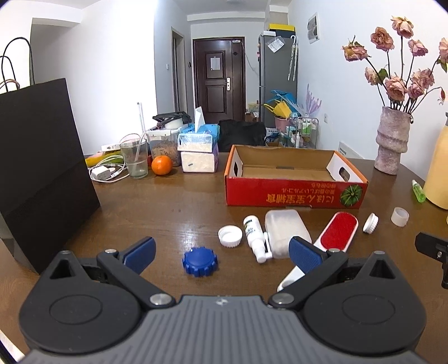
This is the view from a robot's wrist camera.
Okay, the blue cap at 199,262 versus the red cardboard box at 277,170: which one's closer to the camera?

the blue cap

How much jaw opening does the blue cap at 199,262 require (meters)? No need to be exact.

0.05 m

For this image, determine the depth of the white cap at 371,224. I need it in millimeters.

328 mm

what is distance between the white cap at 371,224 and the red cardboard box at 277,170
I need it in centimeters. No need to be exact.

34 cm

